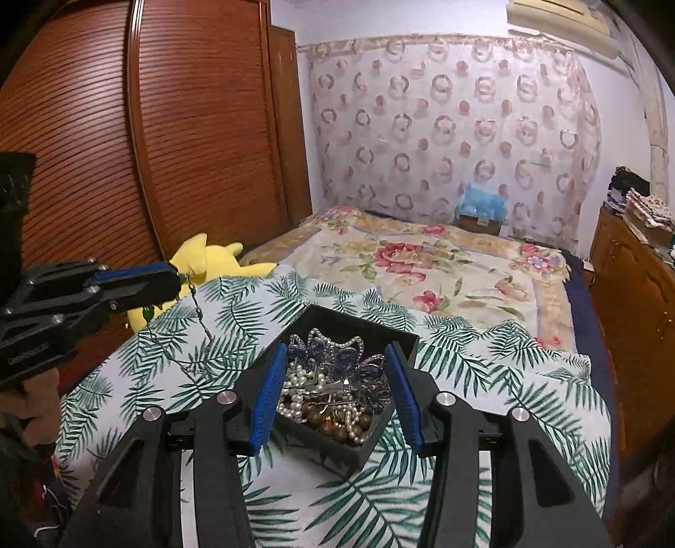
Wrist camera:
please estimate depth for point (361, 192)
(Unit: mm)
2124 millimeters.

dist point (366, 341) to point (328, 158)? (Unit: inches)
85.5 inches.

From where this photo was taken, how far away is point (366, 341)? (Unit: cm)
26.9 centimeters.

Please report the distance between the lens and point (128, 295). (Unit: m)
0.097 meters.

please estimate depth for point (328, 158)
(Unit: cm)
209.5 centimeters.

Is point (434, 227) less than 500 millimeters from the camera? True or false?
False.

